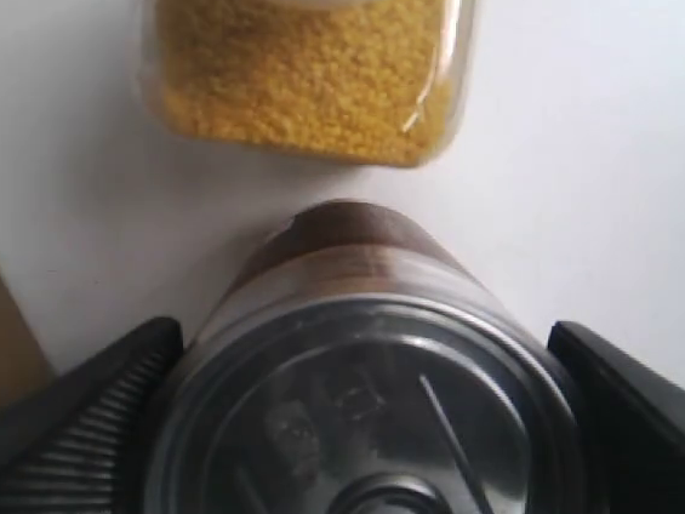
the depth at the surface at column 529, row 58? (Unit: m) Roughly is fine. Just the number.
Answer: 0.22
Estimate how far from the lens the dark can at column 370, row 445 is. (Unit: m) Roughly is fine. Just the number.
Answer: 0.09
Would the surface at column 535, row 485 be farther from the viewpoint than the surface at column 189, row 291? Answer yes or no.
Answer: No
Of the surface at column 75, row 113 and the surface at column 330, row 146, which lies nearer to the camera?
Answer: surface at column 330, row 146
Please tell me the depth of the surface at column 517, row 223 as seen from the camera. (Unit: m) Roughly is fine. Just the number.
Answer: 0.23
